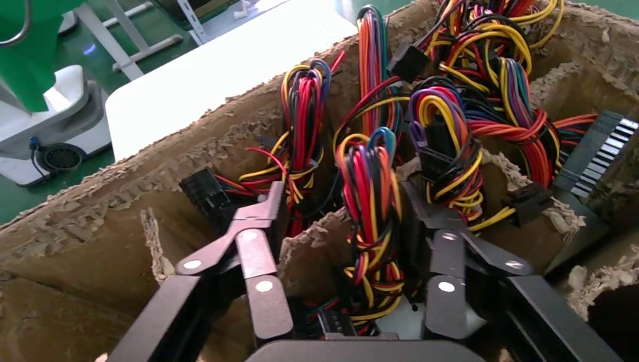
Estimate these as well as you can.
Tell me the distance between the camera and pixel [87, 112]. Use a full sentence.
Answer:
The estimated depth of pixel [87, 112] from the camera is 1.59 meters.
Tell me the distance between the camera and pixel [145, 88]. Use a full sentence.
Answer:
The estimated depth of pixel [145, 88] from the camera is 0.78 meters.
Tell me the distance between the camera and pixel [28, 138]. Use a full sentence.
Answer:
The estimated depth of pixel [28, 138] from the camera is 1.51 meters.
Tell me the distance between the camera and pixel [281, 65]. Use a full sentence.
Answer:
The estimated depth of pixel [281, 65] from the camera is 0.69 meters.
